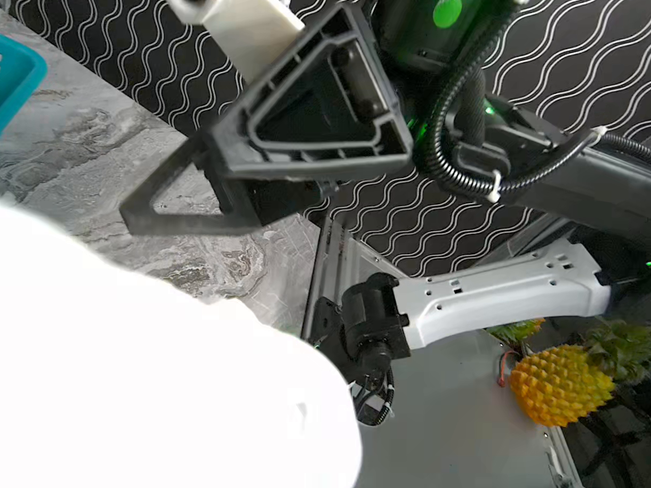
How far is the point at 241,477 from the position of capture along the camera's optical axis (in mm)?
71

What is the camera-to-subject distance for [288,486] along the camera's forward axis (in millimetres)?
57

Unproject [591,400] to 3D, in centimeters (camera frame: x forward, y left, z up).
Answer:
(70.7, -45.0, -24.9)

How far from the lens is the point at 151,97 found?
2.027ft

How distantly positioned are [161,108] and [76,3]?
0.684 ft

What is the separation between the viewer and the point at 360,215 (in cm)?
72.1

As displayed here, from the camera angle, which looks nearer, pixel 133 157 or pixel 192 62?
pixel 133 157

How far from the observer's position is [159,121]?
1.906 feet

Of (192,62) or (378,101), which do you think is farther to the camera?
(192,62)

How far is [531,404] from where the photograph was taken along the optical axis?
0.740 m

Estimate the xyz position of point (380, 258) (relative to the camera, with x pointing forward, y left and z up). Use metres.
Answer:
(0.772, -0.109, -0.023)

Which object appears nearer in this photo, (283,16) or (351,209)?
(283,16)

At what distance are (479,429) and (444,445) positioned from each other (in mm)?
109

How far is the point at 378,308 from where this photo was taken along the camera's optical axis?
1.491 feet

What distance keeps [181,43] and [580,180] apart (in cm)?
57.8

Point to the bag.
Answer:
(24, 352)

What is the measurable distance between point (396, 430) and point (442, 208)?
361 mm

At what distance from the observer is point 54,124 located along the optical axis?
0.445 metres
